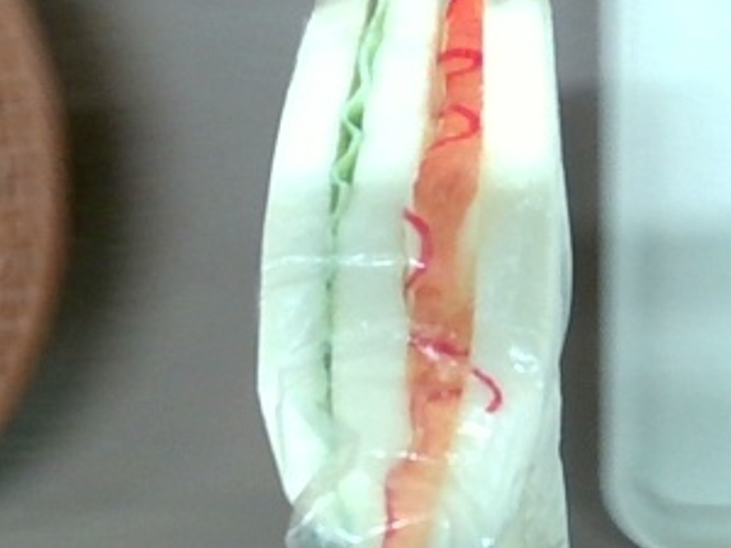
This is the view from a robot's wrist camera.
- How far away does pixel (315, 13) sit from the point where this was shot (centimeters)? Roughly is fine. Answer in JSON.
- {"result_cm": 18}
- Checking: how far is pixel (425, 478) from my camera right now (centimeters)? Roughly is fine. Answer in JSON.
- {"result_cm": 13}
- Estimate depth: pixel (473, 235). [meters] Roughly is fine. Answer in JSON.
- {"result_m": 0.15}
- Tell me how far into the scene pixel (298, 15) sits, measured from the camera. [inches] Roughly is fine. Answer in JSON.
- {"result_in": 13}
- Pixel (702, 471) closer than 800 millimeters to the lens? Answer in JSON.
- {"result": true}
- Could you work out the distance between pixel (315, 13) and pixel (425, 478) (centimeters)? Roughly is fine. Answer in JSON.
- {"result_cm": 9}
